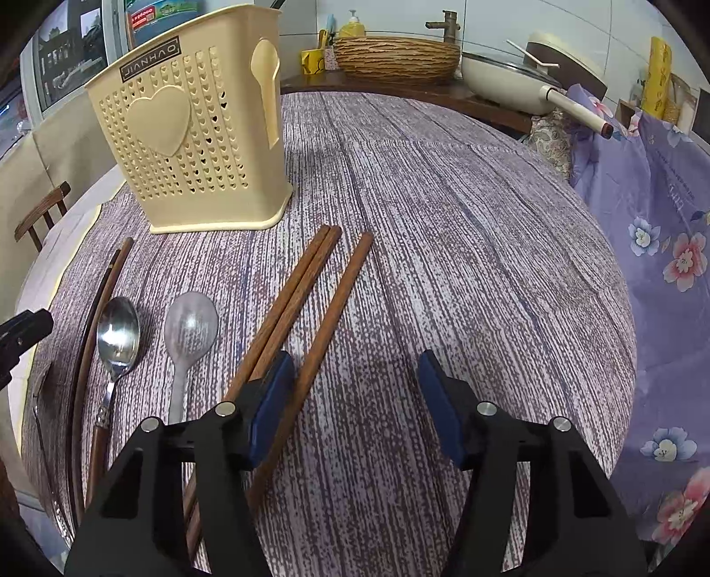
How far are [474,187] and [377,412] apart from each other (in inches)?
8.32

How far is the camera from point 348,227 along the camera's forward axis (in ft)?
0.617

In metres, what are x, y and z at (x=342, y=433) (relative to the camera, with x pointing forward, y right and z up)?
(0.106, -0.006, -0.063)

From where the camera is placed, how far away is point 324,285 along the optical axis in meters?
0.156

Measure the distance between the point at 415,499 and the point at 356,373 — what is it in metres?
0.065

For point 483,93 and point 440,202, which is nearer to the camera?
point 440,202

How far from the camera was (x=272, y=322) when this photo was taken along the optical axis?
13.7 centimetres

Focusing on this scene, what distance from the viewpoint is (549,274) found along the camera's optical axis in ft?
0.524

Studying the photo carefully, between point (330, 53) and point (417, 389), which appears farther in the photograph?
point (330, 53)

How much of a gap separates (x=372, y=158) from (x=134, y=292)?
9.72 inches

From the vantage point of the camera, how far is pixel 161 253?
17.5 cm

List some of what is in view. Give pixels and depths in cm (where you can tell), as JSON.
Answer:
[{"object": "basket", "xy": [394, 53], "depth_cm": 48.9}, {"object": "steel spoon", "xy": [117, 337]}, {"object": "cream perforated utensil holder", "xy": [195, 147], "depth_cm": 13.5}, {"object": "pale spoon", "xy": [191, 329], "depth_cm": 12.2}, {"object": "floral purple cloth", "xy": [656, 249]}]

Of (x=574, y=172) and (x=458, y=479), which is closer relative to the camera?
(x=458, y=479)

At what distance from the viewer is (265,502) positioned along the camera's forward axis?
0.084m

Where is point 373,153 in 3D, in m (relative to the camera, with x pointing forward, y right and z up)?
(0.262, 0.019, 0.139)

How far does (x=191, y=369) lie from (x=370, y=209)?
0.533 ft

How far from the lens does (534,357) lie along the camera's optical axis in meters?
0.124

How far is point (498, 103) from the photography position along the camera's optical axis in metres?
0.494
